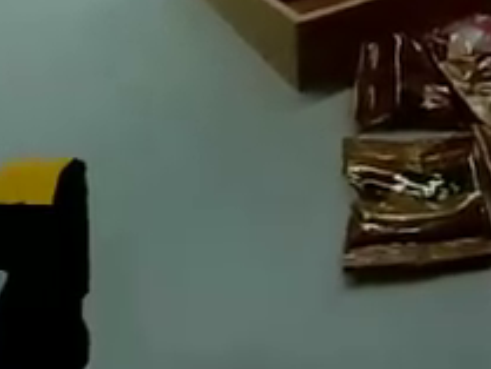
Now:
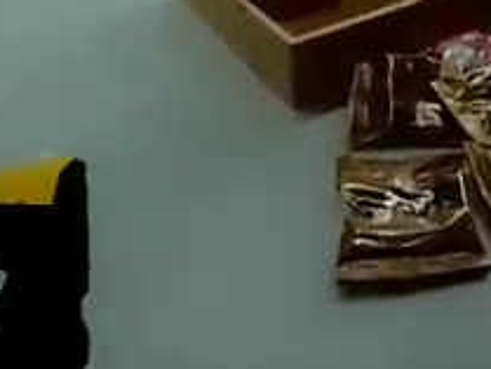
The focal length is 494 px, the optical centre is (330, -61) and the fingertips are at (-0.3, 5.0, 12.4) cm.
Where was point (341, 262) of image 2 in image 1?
[349, 247]
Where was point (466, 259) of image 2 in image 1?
[477, 245]
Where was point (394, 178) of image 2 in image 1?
[402, 161]
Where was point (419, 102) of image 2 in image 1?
[427, 84]
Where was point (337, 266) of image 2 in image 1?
[344, 252]
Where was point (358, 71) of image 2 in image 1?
[364, 51]
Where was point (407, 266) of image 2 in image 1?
[417, 252]
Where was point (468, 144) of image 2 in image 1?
[478, 127]
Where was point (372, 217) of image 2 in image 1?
[380, 201]
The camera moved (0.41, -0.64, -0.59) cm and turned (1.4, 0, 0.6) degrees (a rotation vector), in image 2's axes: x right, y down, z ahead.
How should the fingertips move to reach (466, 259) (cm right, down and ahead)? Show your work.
Match in image 1: (477, 245)
Lens distortion: noticeable, but triangulation still works here
Corrected for the turn = (477, 245) rotated by (-1.4, 0, -0.6) degrees = (483, 260)
Parallax in x = 483 - 466 = 17 px
Pixels from centre = 483 - 330 = 153 px
Depth = (focal length · move right - pixels from centre · move ahead) / parallax = (494 · 0.41 - 153 · (-0.59)) / 17 = (202.54 - (-90.27)) / 17 = 292.81 / 17 = 17.2 cm
Right of the camera ≈ 5.8 cm
Down from the camera ≈ 13.6 cm
Offset = (right, down, depth) - fingertips = (5.8, 13.6, 17.2) - (-0.3, 5.0, 12.4) = (6.1, 8.6, 4.8) cm
Between the fingers? no
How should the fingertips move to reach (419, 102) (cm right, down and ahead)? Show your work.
Match in image 1: (427, 84)
Lens distortion: small
Corrected for the turn = (427, 84) rotated by (-1.4, 0, -0.6) degrees = (429, 96)
Parallax in x = 429 - 419 = 10 px
Pixels from centre = 429 - 330 = 99 px
Depth = (focal length · move right - pixels from centre · move ahead) / parallax = (494 · 0.41 - 99 · (-0.59)) / 10 = (202.54 - (-58.41)) / 10 = 260.95 / 10 = 26.1 cm
Right of the camera ≈ 4.9 cm
Down from the camera ≈ 9.1 cm
Offset = (right, down, depth) - fingertips = (4.9, 9.1, 26.1) - (-0.3, 5.0, 12.4) = (5.2, 4.1, 13.7) cm
Between the fingers? no
